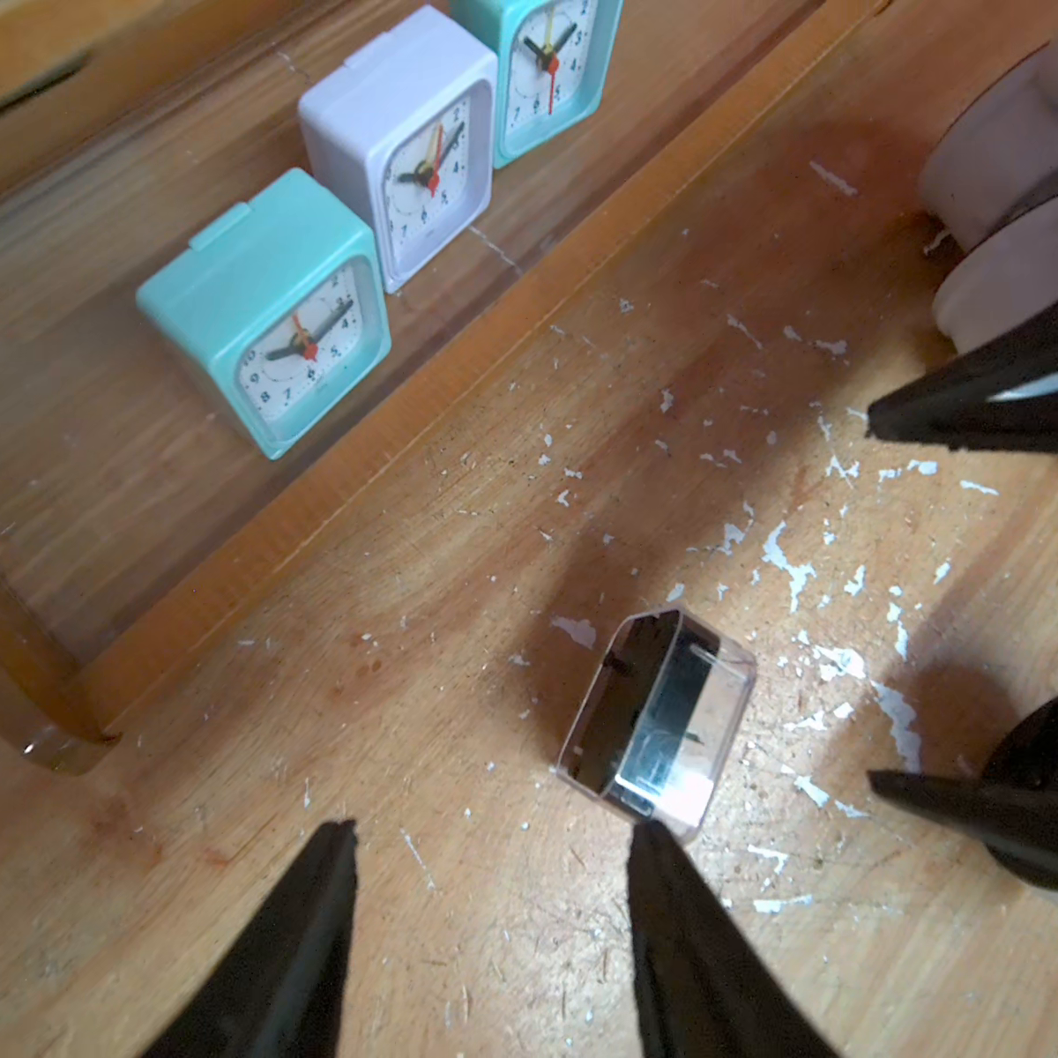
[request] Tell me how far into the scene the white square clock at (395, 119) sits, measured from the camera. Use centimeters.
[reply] 17.7 centimeters.
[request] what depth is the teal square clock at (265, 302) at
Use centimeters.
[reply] 15.7 centimeters.
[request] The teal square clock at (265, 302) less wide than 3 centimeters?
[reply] No.
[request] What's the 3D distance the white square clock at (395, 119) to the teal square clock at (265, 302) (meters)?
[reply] 0.069 meters.
